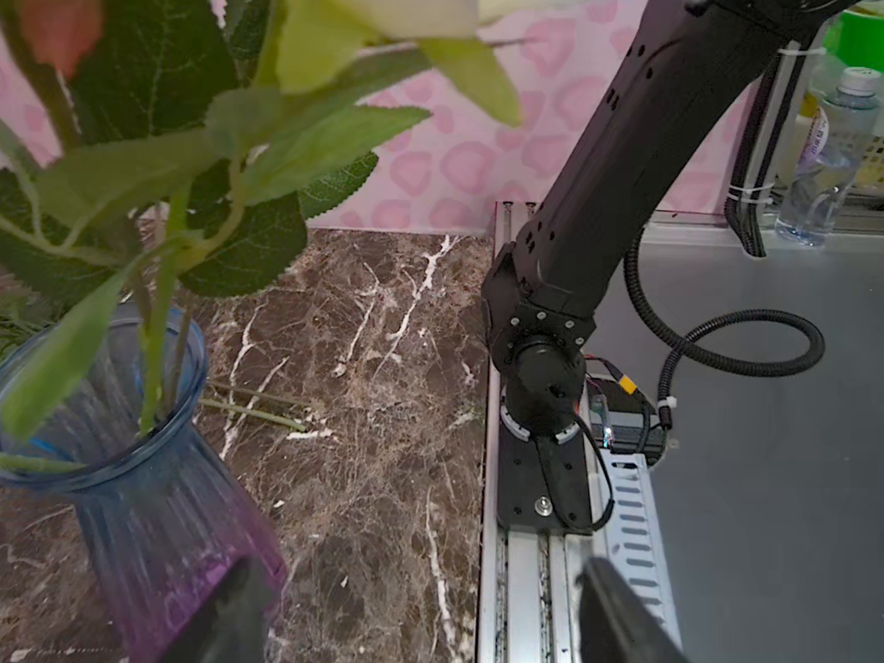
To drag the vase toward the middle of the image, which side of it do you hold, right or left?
right
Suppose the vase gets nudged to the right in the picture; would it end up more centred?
yes
